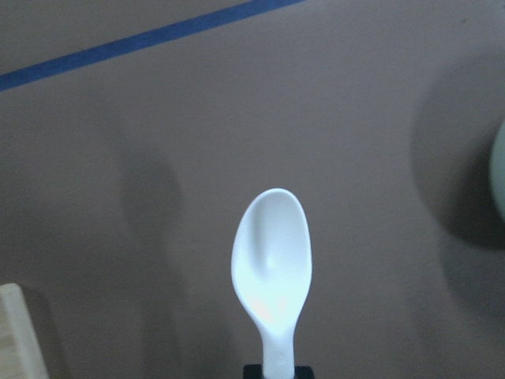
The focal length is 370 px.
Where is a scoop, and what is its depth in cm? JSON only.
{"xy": [260, 270], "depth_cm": 14.5}
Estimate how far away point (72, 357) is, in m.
0.25
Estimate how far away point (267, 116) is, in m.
0.26
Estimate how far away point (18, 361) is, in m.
0.24
